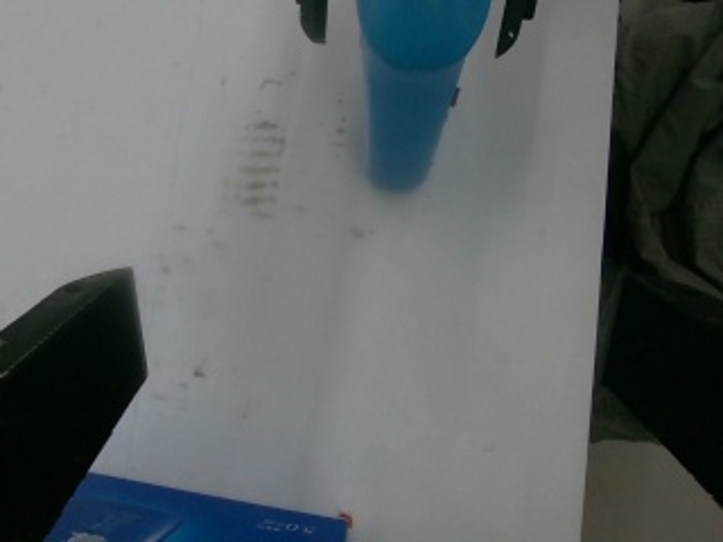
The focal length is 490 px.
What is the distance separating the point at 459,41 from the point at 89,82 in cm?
30.2

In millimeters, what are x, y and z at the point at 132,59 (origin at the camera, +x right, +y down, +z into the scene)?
(-174, -161, 358)

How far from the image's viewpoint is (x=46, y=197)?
13.56 inches

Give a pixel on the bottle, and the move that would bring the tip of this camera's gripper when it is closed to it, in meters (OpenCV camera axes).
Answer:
(414,102), offset (0.023, -0.082, 0.104)

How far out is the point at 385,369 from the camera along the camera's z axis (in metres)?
0.329

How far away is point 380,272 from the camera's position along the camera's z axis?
338 millimetres

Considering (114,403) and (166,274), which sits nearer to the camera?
(114,403)

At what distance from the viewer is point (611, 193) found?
0.481 m

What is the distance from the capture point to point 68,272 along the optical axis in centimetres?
33.7

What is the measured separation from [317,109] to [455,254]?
0.142 metres

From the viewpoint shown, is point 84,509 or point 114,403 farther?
point 84,509

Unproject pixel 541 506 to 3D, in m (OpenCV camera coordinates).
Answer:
(0.113, 0.149, 0.318)

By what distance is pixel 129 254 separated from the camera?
1.112 feet

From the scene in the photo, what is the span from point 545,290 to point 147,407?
0.919 ft

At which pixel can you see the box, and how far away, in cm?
[181,520], 26.9 cm

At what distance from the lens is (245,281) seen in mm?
336

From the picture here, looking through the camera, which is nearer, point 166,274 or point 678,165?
point 166,274

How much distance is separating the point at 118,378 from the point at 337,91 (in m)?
0.311

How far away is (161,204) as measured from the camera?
344 millimetres
